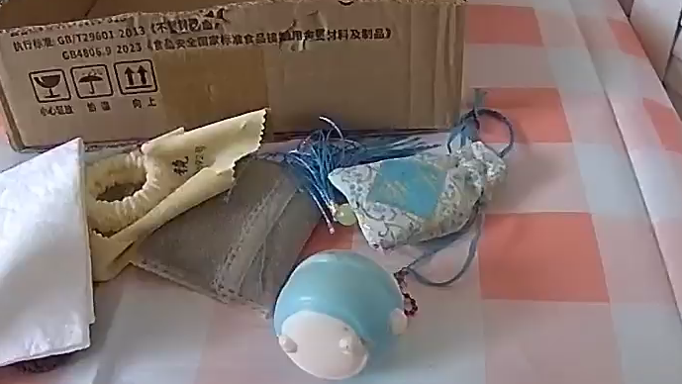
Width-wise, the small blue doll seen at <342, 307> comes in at 4.6 cm.
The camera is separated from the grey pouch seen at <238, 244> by 31.3 cm.
